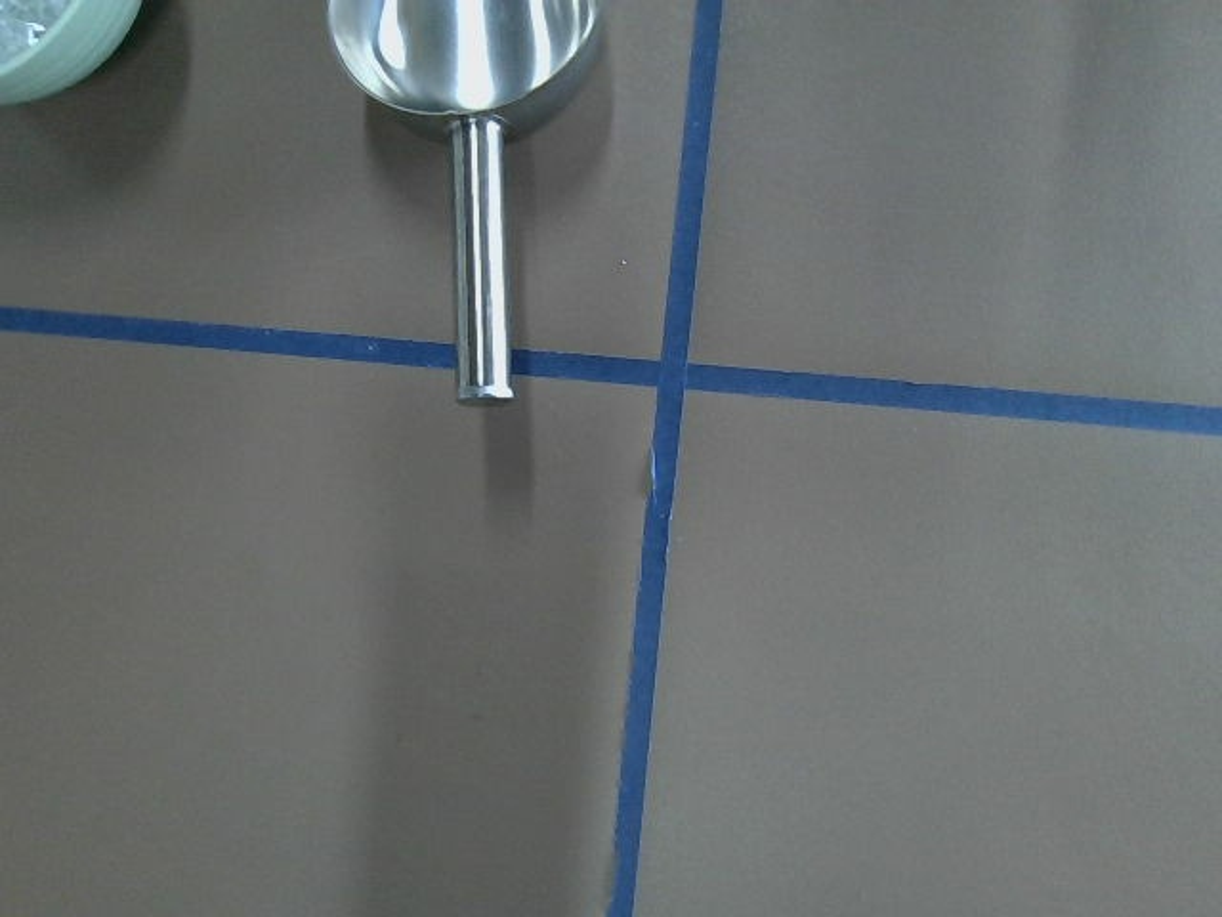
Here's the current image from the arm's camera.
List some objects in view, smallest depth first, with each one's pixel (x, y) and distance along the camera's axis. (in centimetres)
1. pale green bowl: [86, 31], 31.0 cm
2. metal scoop: [476, 75], 31.7 cm

